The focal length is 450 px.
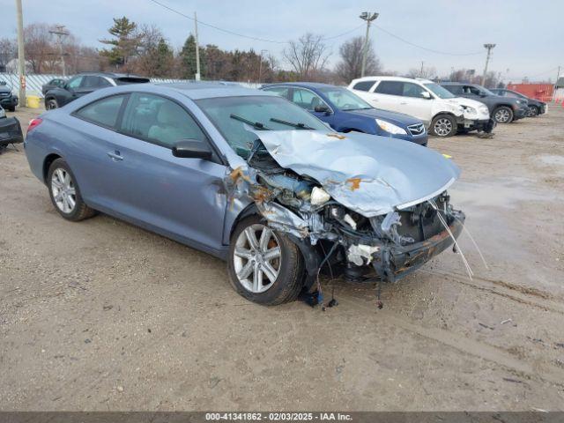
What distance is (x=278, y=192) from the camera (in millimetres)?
3133

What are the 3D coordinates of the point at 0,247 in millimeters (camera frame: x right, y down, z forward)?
(-2806, 356, 4438)

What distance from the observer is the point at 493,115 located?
19938 mm

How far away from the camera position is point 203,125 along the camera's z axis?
3717 mm

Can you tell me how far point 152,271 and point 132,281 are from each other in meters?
0.23

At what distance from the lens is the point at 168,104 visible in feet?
13.3

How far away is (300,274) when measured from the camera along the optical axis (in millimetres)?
3246

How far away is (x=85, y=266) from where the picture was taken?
408cm

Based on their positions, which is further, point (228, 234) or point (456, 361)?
point (228, 234)

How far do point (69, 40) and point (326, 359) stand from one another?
8294 cm

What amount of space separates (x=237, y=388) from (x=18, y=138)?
337 inches

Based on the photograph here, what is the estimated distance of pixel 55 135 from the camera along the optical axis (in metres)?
4.96

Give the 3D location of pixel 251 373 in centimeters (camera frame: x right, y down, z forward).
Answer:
(-19, 100, 275)

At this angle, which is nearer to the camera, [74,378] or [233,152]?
[74,378]

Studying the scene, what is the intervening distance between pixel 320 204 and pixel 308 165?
0.34 m

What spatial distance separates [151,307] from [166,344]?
20.1 inches

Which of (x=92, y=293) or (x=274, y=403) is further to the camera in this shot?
(x=92, y=293)

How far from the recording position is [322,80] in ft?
218

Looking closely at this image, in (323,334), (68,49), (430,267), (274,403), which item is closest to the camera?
(274,403)

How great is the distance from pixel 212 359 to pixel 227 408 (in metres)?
0.45

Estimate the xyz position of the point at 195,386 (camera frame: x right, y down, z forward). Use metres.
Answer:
(-0.51, 1.03, 2.63)

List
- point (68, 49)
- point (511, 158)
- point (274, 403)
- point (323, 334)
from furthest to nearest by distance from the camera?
point (68, 49)
point (511, 158)
point (323, 334)
point (274, 403)

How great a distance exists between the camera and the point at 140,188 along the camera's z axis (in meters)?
4.08
